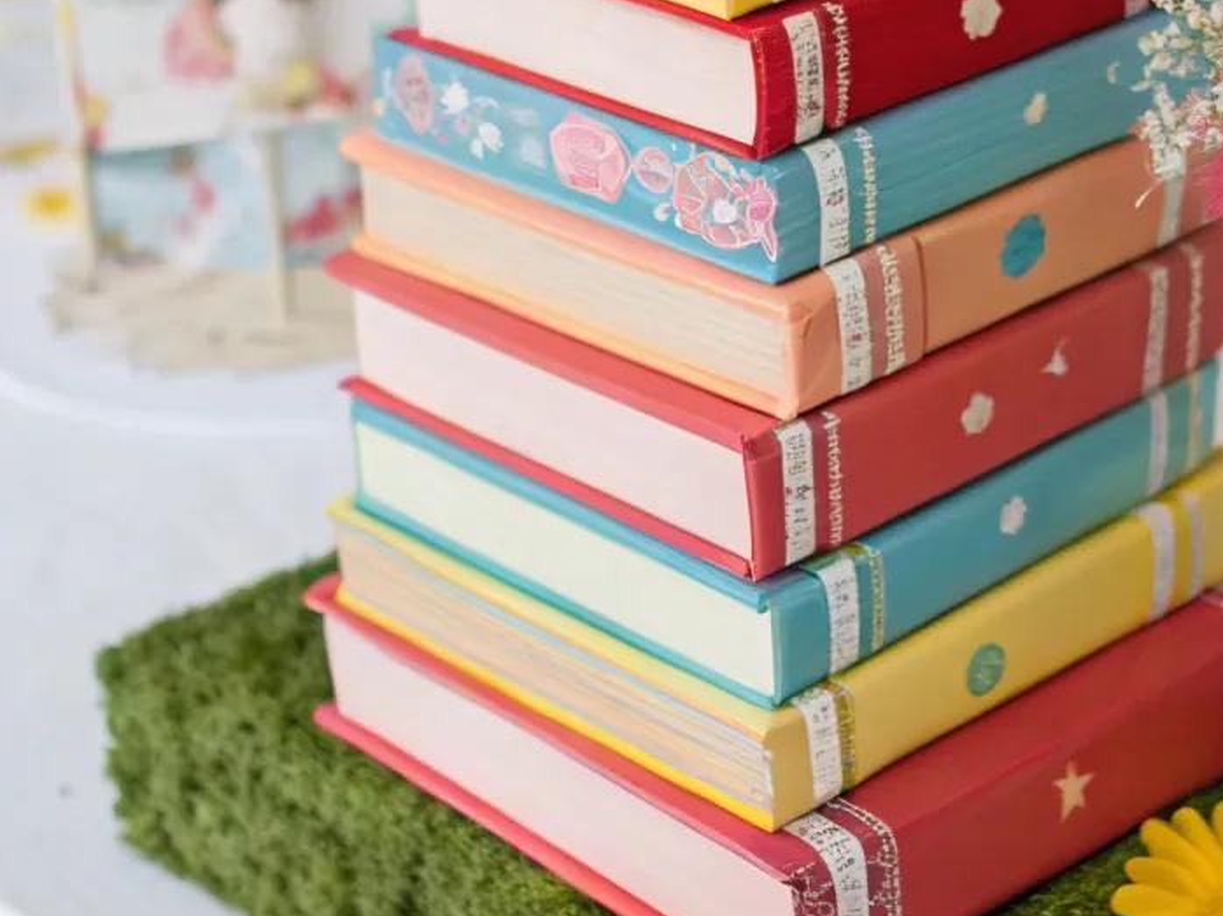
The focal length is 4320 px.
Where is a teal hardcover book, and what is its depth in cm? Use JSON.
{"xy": [805, 594], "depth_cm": 126.7}
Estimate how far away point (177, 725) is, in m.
1.425
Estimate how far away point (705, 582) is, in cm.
127.7
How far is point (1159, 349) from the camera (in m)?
1.389
